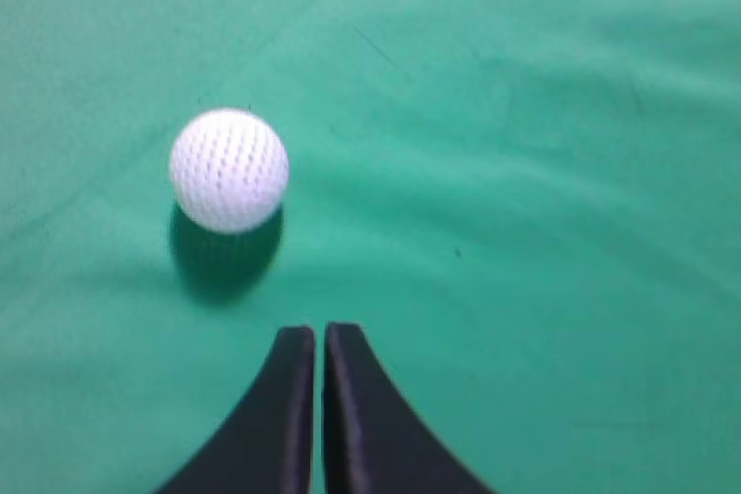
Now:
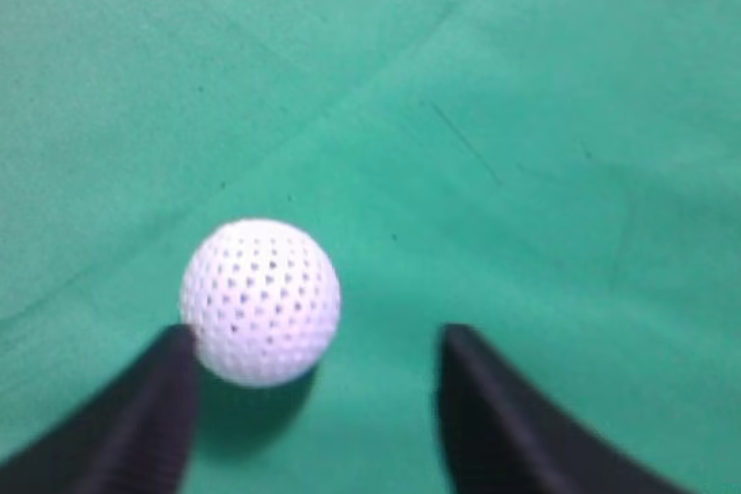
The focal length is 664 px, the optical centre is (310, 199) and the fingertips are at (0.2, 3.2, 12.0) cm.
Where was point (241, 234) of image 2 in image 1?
[208, 121]
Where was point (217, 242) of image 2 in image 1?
[192, 128]
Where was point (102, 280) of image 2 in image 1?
[114, 180]
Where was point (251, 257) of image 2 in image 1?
[212, 136]
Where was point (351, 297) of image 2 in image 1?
[302, 176]
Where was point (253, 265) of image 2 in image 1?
[214, 141]
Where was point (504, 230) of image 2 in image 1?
[416, 116]
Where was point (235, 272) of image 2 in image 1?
[201, 148]
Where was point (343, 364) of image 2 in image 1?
[301, 227]
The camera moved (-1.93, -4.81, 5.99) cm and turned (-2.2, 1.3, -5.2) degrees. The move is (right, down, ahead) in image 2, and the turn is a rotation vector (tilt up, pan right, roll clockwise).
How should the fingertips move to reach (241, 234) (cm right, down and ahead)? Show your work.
Match in image 1: (208, 121)
Lens distortion: small
With the camera's turn undone = (208, 121) rotated by (2.2, -1.3, 5.2) degrees = (201, 85)
Disparity in y = 85 − 234 = -149 px
Pixels from centre = 85 − 199 = -114 px
Depth = (focal length × move down − pixels from centre × move ahead) ÷ disparity = (664 × (-4.81) − (-114) × 5.99) ÷ (-149) = (-3193.84 − (-682.86)) ÷ (-149) = -2510.98 ÷ (-149) = 16.9 cm
Right of the camera = (x − centre x) × depth ÷ focal length = (241 − 310) × 16.9 ÷ 664 = -1.8 cm
Down from the camera = (y − centre y) × depth ÷ focal length = (234 − 199) × 16.9 ÷ 664 = 0.9 cm
From the fingertips = (right, down, depth) − fingertips = (-1.8, 0.9, 16.9) − (0.2, 3.2, 12.0) = (-2.0, -2.3, 4.9) cm
Is that point where the fingertips would close? no
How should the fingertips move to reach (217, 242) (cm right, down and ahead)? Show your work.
Match in image 1: (192, 128)
Lens distortion: small
With the camera's turn undone = (192, 128) rotated by (2.2, -1.3, 5.2) degrees = (184, 91)
Disparity in y = 91 − 242 = -151 px
Pixels from centre = 91 − 199 = -108 px
Depth = (focal length × move down − pixels from centre × move ahead) ÷ disparity = (664 × (-4.81) − (-108) × 5.99) ÷ (-151) = (-3193.84 − (-646.92)) ÷ (-151) = -2546.92 ÷ (-151) = 16.9 cm
Right of the camera = (x − centre x) × depth ÷ focal length = (217 − 310) × 16.9 ÷ 664 = -2.4 cm
Down from the camera = (y − centre y) × depth ÷ focal length = (242 − 199) × 16.9 ÷ 664 = 1.1 cm
From the fingertips = (right, down, depth) − fingertips = (-2.4, 1.1, 16.9) − (0.2, 3.2, 12.0) = (-2.6, -2.1, 4.9) cm
Is that point where the fingertips would close? no
